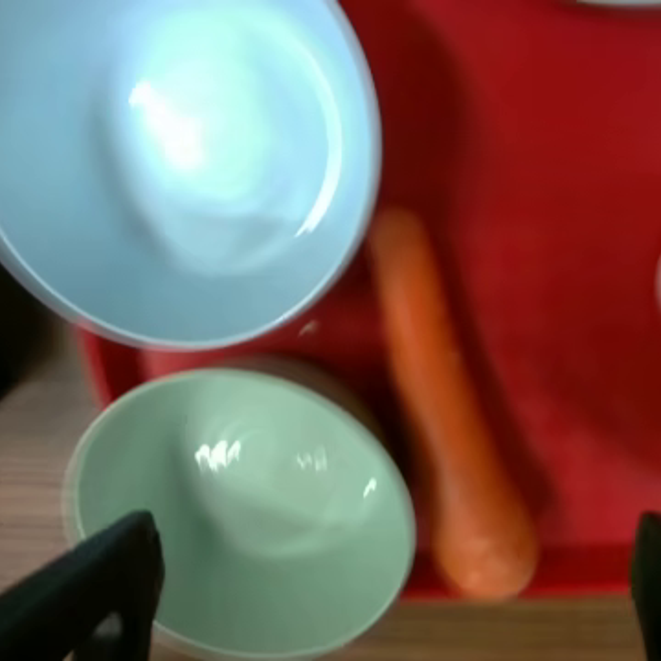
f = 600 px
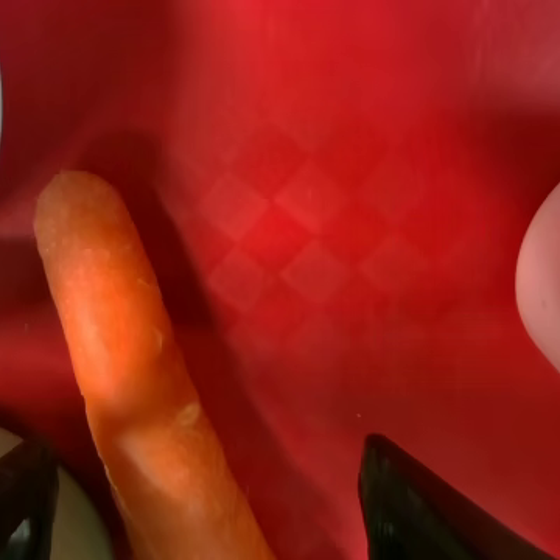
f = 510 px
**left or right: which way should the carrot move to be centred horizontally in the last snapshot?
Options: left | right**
right

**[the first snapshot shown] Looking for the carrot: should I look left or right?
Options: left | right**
right

